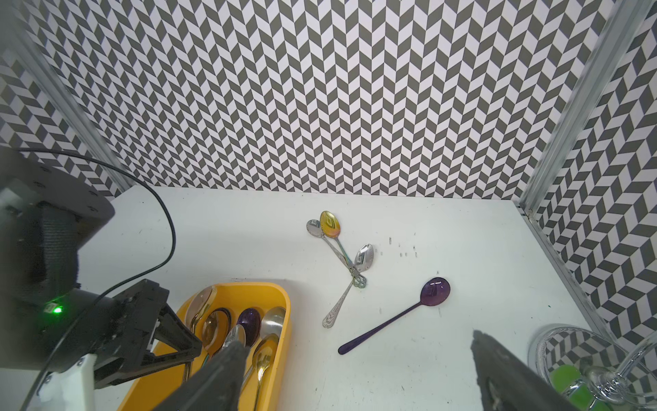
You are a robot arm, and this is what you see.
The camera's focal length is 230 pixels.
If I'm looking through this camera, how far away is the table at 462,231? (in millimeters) 529mm.
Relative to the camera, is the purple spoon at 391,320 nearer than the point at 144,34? Yes.
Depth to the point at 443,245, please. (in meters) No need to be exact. 0.50m.
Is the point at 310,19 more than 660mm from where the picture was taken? No.
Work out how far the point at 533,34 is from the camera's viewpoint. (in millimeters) 392mm.
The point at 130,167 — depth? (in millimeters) 694mm.
